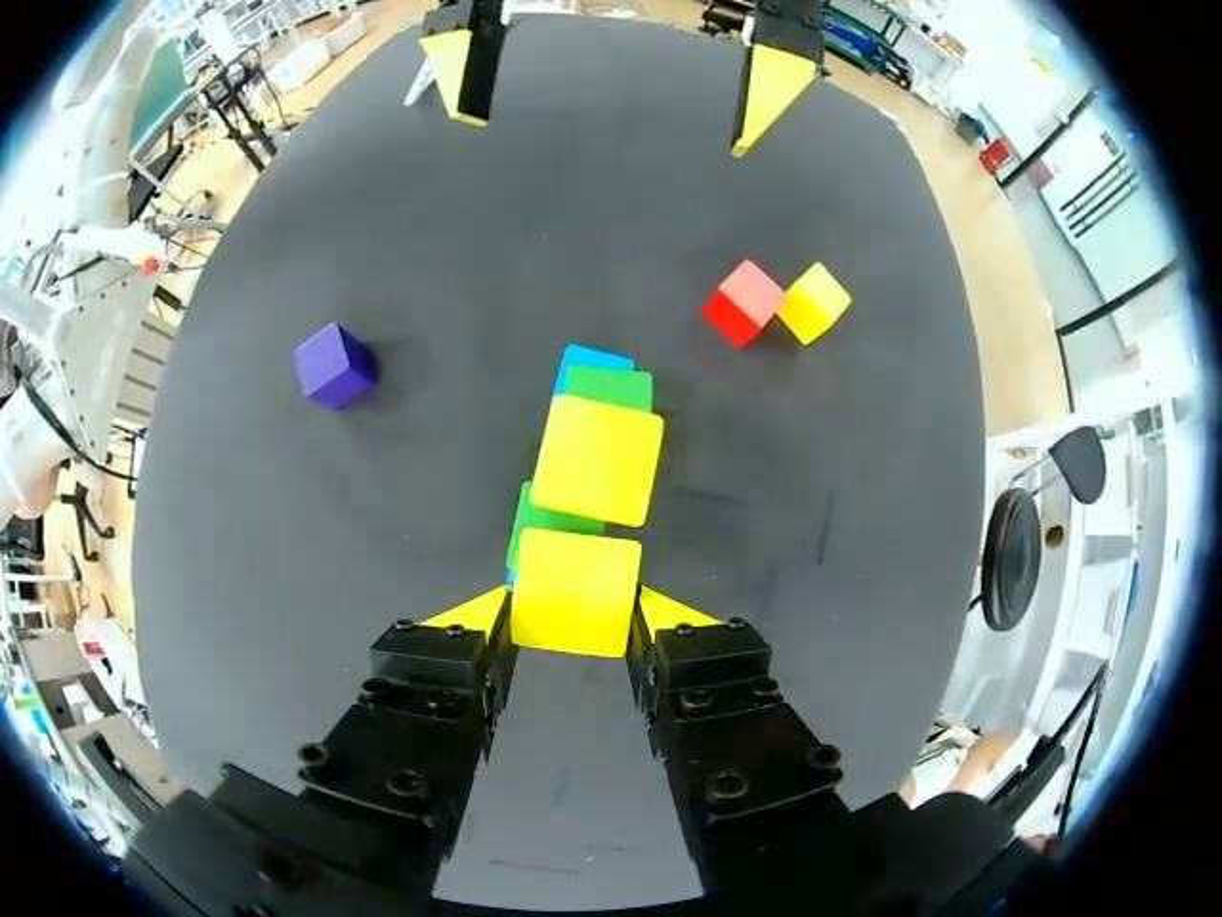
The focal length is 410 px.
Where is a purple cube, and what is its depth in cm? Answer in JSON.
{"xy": [337, 371], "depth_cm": 16.5}
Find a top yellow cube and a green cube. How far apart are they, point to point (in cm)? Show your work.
Top yellow cube: pixel (816, 300), depth ~ 18.3 cm
Green cube: pixel (613, 386), depth ~ 14.3 cm
Gap in the image plane ~ 12.9 cm
Depth gap = 18.3 - 14.3 = 4.0 cm
Straight-line distance = sqrt(gap in the image plane**2 + depth gap**2) = sqrt(12.9**2 + 4.0**2) = 13.5 cm
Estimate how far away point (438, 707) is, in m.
0.06
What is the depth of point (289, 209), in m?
0.21
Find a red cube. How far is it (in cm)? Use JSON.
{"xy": [749, 297], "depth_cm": 18.1}
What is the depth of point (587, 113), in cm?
23.5
